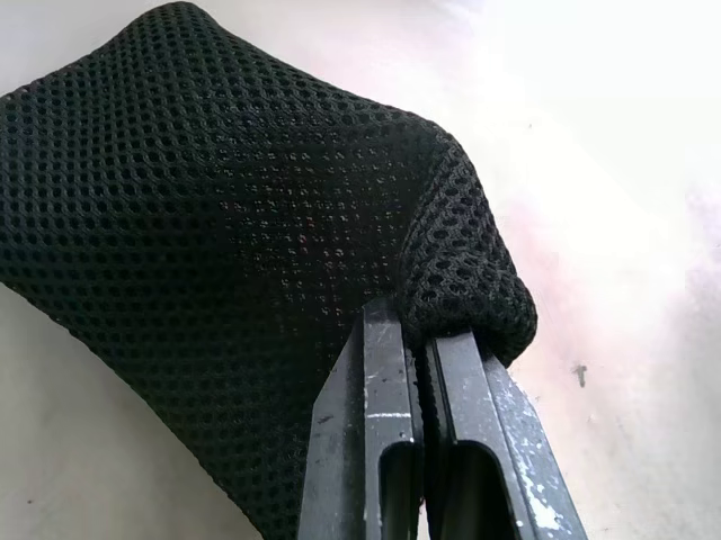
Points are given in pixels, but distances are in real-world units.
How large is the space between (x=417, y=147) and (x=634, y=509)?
0.547 ft

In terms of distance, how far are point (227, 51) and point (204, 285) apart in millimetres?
61

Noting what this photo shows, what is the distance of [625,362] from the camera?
0.190m

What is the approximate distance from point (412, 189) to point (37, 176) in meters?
0.084

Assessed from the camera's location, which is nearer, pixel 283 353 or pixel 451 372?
pixel 451 372

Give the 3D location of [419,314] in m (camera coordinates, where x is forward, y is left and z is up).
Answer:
(0.068, -0.009, -0.006)

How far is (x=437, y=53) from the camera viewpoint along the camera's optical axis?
0.197 metres

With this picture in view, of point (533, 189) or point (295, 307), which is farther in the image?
point (533, 189)

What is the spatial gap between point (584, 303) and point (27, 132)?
19.9 centimetres

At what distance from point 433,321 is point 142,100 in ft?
0.281

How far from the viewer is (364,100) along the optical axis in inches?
4.23

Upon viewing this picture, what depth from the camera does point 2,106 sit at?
0.103 m

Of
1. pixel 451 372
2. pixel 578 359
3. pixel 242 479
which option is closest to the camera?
pixel 451 372

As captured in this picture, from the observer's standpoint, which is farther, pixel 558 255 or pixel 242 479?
pixel 558 255

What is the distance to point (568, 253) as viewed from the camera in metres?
0.194

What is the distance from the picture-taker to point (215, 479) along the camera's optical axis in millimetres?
93

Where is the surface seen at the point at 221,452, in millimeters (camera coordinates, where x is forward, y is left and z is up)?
(91, 29, -37)

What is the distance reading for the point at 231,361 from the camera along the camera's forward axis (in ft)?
0.314

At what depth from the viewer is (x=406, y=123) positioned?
10.4 centimetres

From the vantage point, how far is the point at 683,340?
0.209 m

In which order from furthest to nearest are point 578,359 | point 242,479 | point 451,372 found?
point 578,359 → point 242,479 → point 451,372

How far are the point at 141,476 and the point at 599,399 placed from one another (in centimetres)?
16.5

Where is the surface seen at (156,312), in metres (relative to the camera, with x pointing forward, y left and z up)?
(0.097, 0.045, -0.008)
